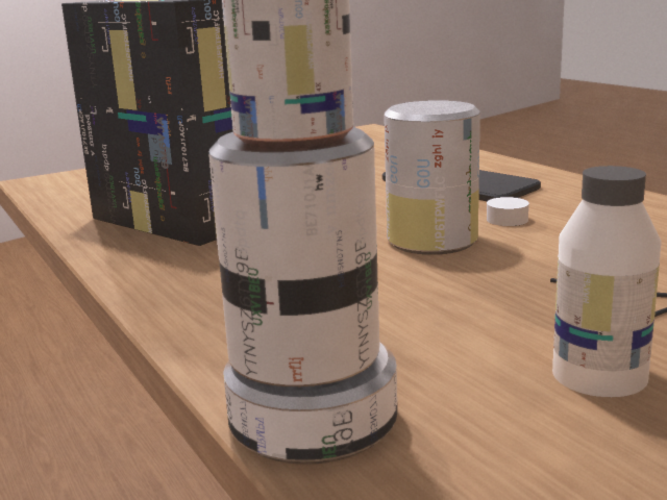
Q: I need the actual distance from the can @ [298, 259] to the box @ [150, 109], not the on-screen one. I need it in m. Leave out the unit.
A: 0.374
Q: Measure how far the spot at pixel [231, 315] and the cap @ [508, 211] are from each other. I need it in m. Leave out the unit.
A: 0.382
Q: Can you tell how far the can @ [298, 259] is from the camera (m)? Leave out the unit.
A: 0.345
